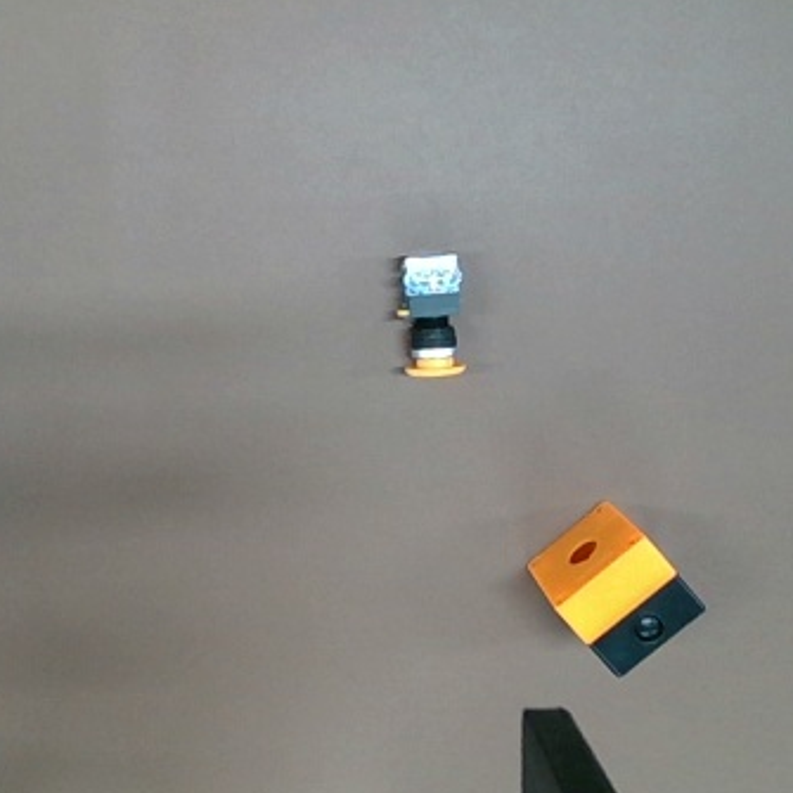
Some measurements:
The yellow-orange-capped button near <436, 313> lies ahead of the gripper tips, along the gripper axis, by 0.412 meters.
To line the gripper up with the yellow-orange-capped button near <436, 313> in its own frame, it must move 0.062 meters up.
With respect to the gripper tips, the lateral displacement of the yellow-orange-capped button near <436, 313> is 0.091 meters to the right.
